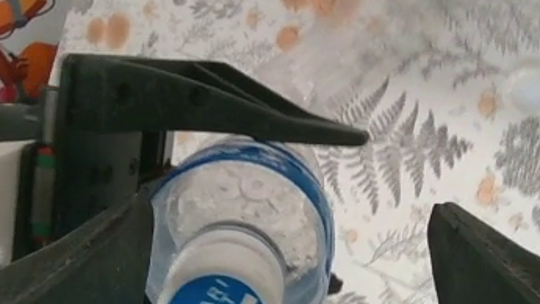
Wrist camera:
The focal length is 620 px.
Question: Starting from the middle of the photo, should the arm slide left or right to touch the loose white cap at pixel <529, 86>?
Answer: Right.

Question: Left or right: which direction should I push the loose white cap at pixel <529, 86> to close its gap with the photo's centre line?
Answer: Left.

